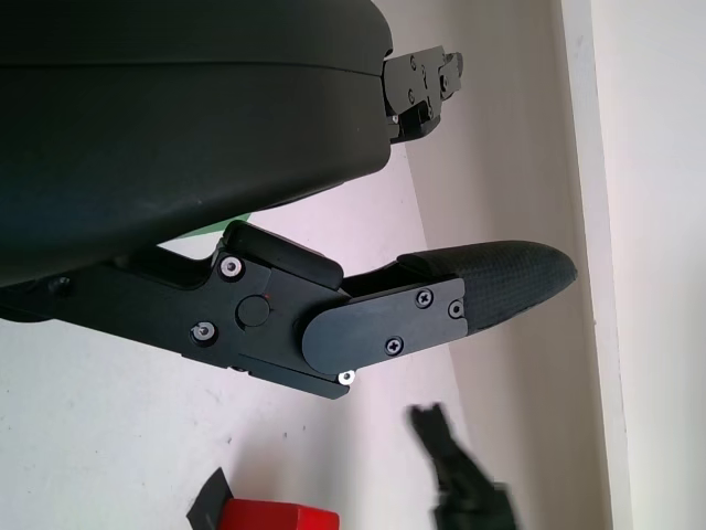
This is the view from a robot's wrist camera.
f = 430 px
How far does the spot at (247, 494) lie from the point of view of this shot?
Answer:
23 cm
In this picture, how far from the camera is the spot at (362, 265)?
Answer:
42 cm
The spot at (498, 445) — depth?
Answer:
73 cm
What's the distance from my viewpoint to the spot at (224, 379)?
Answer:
23 cm
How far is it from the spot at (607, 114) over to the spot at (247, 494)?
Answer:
53 cm
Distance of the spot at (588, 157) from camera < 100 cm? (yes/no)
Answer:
yes
